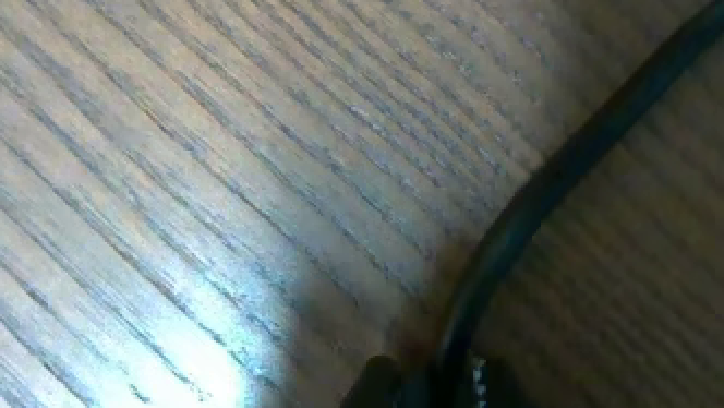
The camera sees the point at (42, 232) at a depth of 10.6 cm.
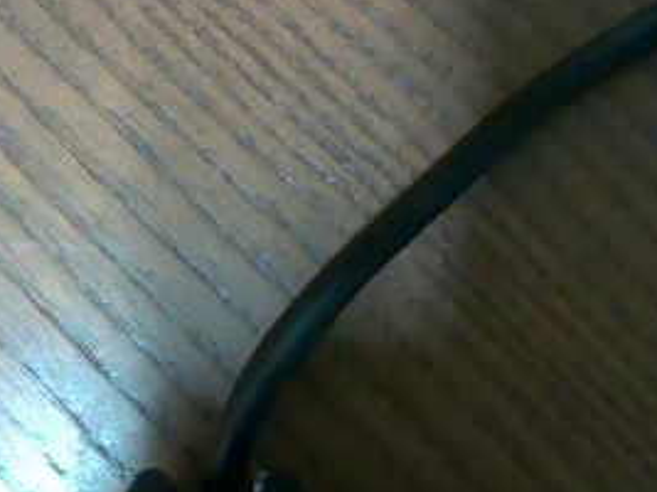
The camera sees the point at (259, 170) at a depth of 9.9 cm.
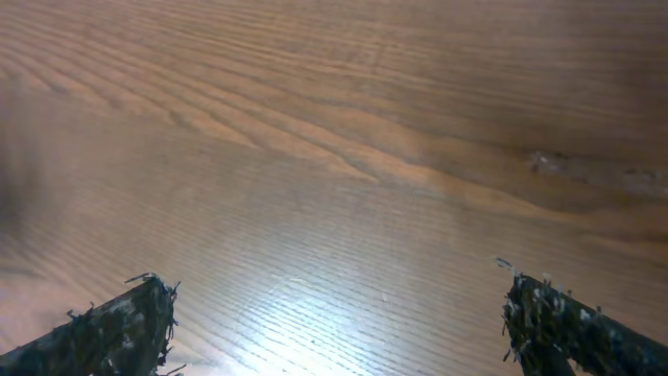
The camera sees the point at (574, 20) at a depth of 23.9 cm.
